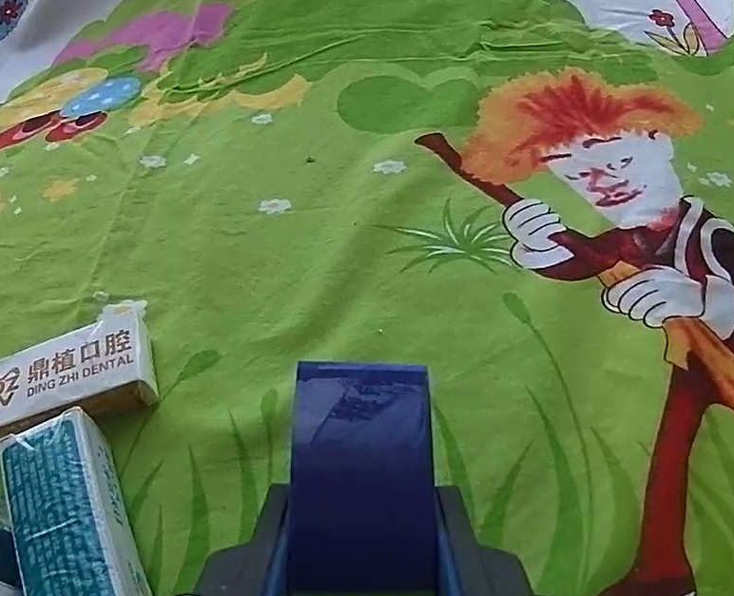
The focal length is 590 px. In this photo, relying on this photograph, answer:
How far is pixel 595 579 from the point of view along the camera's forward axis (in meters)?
0.139

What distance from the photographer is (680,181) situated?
0.765 ft

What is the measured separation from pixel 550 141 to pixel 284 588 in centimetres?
22.8

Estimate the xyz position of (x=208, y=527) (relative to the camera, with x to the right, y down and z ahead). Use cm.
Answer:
(-4.7, 6.7, 15.9)

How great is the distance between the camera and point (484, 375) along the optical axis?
0.183 m

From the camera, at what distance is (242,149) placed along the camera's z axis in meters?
0.267

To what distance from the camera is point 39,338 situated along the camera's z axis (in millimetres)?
208

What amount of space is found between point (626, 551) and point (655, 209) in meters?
0.144

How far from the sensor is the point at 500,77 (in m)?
0.285

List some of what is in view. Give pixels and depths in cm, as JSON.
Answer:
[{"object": "white dental carton", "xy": [57, 380], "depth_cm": 17.4}, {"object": "dark blue glossy rectangular box", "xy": [358, 460], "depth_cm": 10.6}]

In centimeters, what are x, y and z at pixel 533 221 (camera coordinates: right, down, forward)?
(6.6, -3.1, 22.4)

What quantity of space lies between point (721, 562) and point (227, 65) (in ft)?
1.103

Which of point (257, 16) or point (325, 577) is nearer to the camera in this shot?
point (325, 577)

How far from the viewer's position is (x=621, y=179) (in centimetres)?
23.7

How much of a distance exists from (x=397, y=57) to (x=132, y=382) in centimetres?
22.3

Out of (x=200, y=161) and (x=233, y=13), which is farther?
(x=233, y=13)

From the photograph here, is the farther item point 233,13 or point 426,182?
point 233,13

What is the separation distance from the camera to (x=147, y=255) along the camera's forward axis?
23.0 centimetres
